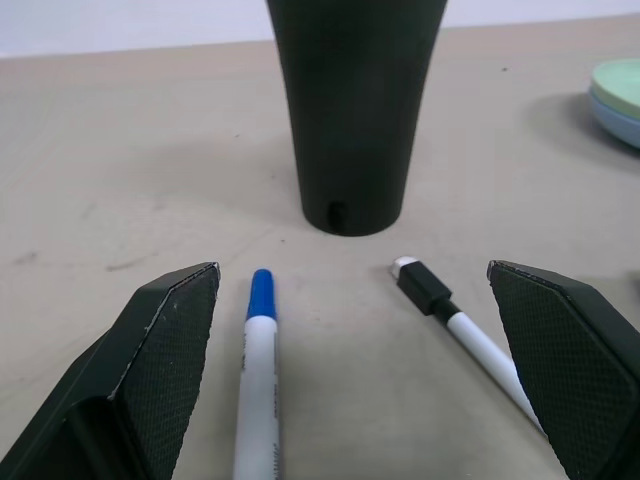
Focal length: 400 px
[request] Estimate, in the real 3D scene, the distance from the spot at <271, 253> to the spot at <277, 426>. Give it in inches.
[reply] 3.8 in
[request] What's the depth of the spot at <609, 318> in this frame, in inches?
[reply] 2.7 in
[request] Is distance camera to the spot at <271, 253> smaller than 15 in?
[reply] yes
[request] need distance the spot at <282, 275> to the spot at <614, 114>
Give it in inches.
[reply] 10.5 in
